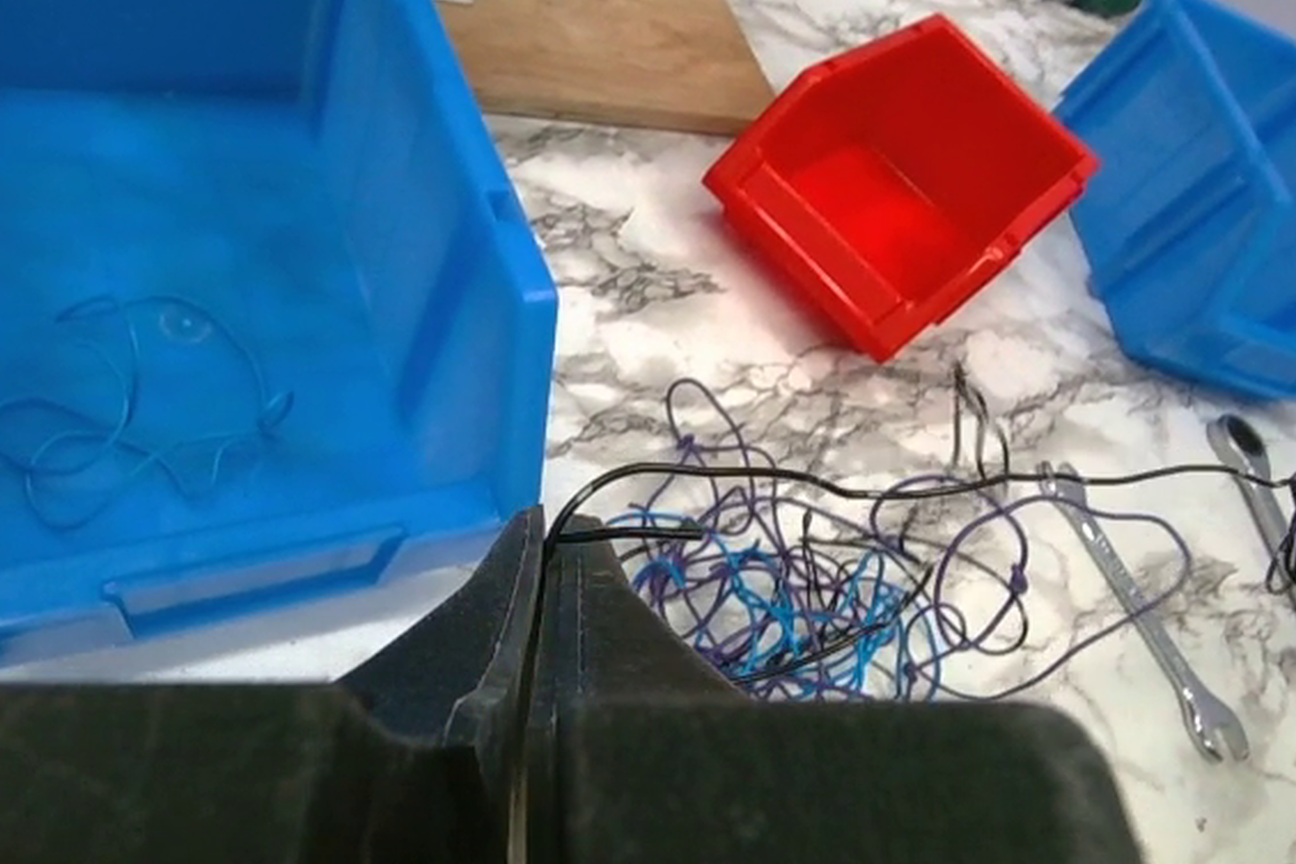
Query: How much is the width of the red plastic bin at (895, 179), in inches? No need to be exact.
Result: Approximately 5 in.
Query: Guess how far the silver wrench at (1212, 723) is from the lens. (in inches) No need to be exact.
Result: It's about 15 in away.
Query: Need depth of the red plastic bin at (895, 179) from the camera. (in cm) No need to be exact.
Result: Its depth is about 52 cm.
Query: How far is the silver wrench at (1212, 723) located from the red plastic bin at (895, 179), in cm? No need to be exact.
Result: That's roughly 32 cm.
